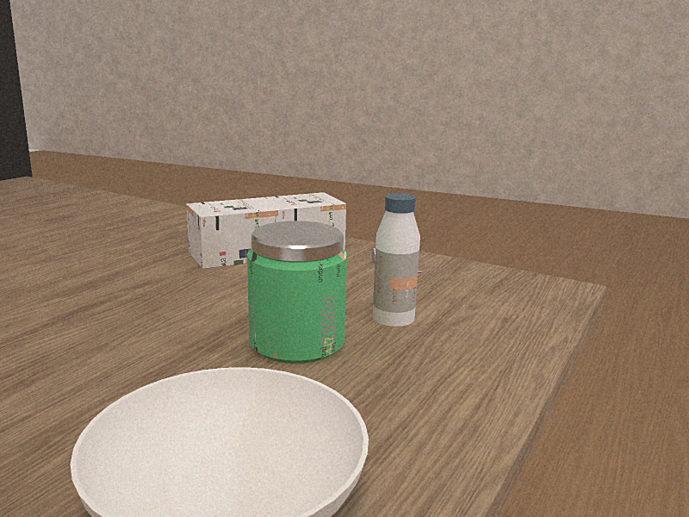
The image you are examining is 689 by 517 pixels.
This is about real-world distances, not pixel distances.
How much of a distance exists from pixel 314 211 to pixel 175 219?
284 millimetres

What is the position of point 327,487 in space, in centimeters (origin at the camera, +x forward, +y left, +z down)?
(38.7, 1.0, 13.8)

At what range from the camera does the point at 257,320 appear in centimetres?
56.0

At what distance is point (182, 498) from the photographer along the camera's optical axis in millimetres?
388

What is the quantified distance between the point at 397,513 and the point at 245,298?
0.364 metres

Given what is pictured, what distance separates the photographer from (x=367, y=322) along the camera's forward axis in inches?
25.66

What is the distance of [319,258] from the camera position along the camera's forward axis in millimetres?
537

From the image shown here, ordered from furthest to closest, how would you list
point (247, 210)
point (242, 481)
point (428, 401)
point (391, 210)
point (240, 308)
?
point (247, 210), point (240, 308), point (391, 210), point (428, 401), point (242, 481)

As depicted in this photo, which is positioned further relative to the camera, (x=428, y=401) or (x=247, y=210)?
(x=247, y=210)

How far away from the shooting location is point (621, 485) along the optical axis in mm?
1403

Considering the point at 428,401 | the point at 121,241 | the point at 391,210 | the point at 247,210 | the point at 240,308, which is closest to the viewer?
the point at 428,401

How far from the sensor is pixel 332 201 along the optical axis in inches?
34.01

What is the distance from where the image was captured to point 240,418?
1.476 feet

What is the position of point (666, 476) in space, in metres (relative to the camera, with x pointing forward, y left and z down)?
(1.436, -0.722, 0.490)

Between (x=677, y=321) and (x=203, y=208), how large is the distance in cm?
201.8

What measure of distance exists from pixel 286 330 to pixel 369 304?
0.168 metres

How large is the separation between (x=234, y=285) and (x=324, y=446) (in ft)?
1.159

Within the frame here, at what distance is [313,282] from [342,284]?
35 mm

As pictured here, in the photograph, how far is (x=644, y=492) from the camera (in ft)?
4.538

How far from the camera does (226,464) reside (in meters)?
0.421

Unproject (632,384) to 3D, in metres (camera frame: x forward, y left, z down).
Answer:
(1.831, -0.824, 0.361)

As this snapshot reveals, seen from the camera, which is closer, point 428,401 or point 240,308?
point 428,401

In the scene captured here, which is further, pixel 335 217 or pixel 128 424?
pixel 335 217
